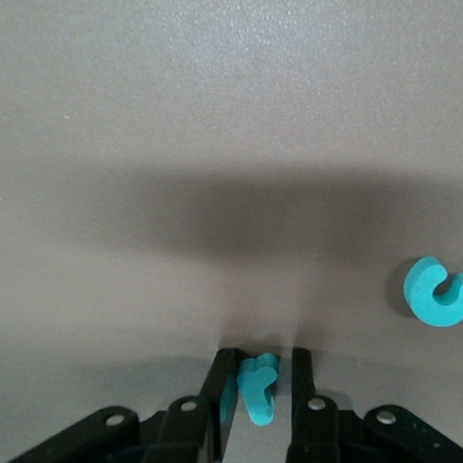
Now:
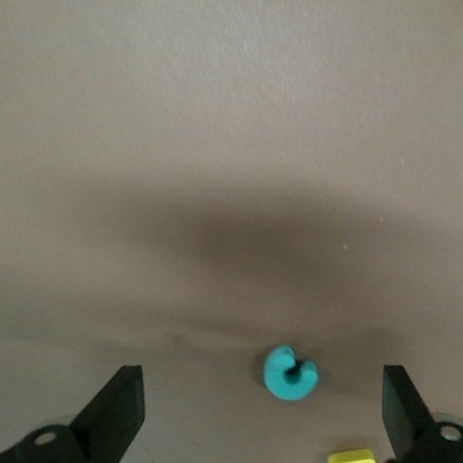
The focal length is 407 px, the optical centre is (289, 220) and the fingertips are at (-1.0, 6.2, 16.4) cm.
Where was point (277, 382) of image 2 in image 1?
[426, 306]
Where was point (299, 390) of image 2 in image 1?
[457, 311]
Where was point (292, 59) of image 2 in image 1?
out of view
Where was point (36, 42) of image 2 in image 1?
out of view
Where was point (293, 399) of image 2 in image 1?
[451, 325]
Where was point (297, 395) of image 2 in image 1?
[455, 318]
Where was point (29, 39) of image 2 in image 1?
out of view
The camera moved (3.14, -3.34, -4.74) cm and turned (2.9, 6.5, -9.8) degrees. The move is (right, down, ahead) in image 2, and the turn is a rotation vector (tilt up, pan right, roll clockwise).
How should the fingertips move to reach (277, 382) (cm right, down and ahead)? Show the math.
Match in image 1: (426, 306)
Lens distortion: small
Without the rotation = (426, 306) rotated by (-2.9, -6.5, 9.8) degrees = (360, 343)
Shift in x = 360 - 277 = 83 px
Pixels from centre = 360 - 289 = 71 px
Depth = (focal length × move right - pixels from centre × move ahead) / shift = (407 × 3.14 - 71 × (-4.74)) / 83 = (1277.98 - (-336.54)) / 83 = 1614.52 / 83 = 19.5 cm
Right of the camera = (x - centre x) × depth / focal length = (277 - 289) × 19.5 / 407 = -0.6 cm
Down from the camera = (y - centre y) × depth / focal length = (382 - 220) × 19.5 / 407 = 7.8 cm
From the fingertips = (right, down, depth) - fingertips = (-0.6, 7.8, 19.5) - (-1.0, 6.2, 16.4) = (0.4, 1.6, 3.1) cm
Is that point where the fingertips would close? no
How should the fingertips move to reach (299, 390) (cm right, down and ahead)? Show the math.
Match in image 1: (457, 311)
Lens distortion: small
Without the rotation = (457, 311) rotated by (-2.9, -6.5, 9.8) degrees = (388, 352)
Shift in x = 388 - 299 = 89 px
Pixels from centre = 388 - 289 = 99 px
Depth = (focal length × move right - pixels from centre × move ahead) / shift = (407 × 3.14 - 99 × (-4.74)) / 89 = (1277.98 - (-469.26)) / 89 = 1747.24 / 89 = 19.6 cm
Right of the camera = (x - centre x) × depth / focal length = (299 - 289) × 19.6 / 407 = 0.5 cm
Down from the camera = (y - centre y) × depth / focal length = (390 - 220) × 19.6 / 407 = 8.2 cm
From the fingertips = (right, down, depth) - fingertips = (0.5, 8.2, 19.6) - (-1.0, 6.2, 16.4) = (1.5, 2.0, 3.2) cm
Is that point where the fingertips would close? no
